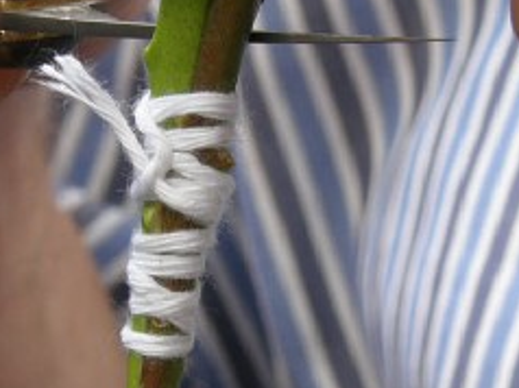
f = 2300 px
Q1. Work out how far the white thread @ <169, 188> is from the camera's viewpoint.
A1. About 29.8 cm.

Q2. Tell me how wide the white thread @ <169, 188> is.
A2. That'd be about 1.3 cm.

